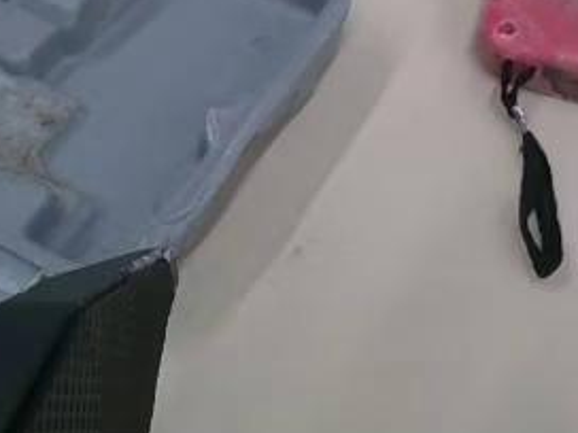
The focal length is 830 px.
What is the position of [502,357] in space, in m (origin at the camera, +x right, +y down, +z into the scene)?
(0.053, 0.035, 0.204)

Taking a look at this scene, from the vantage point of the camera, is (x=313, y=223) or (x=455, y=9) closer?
(x=313, y=223)

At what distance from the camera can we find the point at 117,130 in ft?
0.750

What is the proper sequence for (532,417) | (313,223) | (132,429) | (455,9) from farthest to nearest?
(455,9) → (313,223) → (532,417) → (132,429)

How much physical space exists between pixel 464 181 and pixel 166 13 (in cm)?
10.0

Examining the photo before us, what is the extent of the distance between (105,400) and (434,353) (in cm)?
13.5

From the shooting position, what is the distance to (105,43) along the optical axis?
24.4 centimetres

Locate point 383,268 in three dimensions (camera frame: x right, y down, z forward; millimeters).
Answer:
(25, 13, 214)

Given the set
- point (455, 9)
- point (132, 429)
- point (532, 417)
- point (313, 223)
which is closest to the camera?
point (132, 429)

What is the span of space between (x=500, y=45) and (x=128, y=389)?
0.179 m

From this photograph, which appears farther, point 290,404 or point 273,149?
point 273,149

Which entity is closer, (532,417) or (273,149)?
(532,417)

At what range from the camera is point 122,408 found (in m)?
0.086

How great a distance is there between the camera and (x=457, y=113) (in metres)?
0.240

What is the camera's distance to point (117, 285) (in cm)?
8.7

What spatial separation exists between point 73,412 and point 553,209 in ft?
0.570

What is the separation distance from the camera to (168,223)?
20.0cm

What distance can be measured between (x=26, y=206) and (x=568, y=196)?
142 millimetres

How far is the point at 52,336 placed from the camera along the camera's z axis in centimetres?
7.4

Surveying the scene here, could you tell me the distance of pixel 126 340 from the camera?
8.8 centimetres

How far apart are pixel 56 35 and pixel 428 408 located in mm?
145

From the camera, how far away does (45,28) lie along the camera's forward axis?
24.2 centimetres

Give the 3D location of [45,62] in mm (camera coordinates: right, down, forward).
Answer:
(-67, -43, 239)
